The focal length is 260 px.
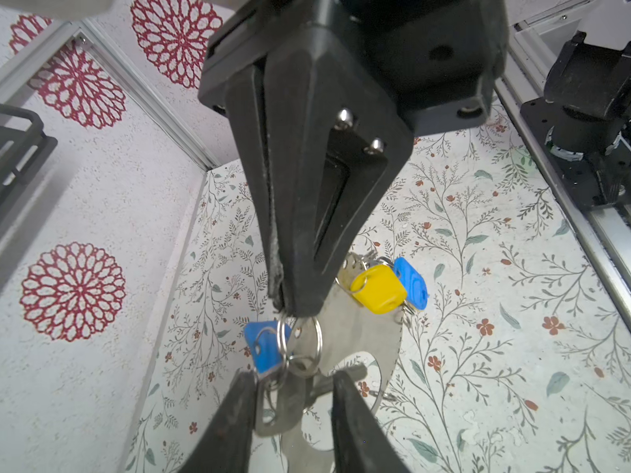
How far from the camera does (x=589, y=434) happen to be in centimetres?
27.9

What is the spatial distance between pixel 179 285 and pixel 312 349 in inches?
23.40

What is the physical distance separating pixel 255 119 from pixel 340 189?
4.6 cm

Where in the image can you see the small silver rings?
(307, 339)

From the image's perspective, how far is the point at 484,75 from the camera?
0.09 m

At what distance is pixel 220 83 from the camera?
0.10 metres

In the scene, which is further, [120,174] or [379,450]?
[120,174]

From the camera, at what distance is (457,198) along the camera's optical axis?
1.444 ft

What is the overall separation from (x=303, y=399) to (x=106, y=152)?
0.68 m

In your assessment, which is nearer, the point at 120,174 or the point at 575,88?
the point at 575,88

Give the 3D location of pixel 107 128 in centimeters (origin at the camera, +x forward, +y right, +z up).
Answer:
(55.8, -47.3, 23.0)

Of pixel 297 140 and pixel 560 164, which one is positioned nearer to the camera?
pixel 297 140

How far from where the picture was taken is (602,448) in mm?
272

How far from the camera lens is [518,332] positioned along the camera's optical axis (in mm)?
334

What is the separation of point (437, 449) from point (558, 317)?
0.20m

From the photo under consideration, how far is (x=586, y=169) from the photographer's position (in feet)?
1.25

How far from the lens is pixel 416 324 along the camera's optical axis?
377 mm

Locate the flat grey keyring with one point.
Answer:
(362, 336)

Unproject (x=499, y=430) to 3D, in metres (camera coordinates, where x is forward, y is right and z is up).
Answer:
(0.300, 0.192, -0.191)
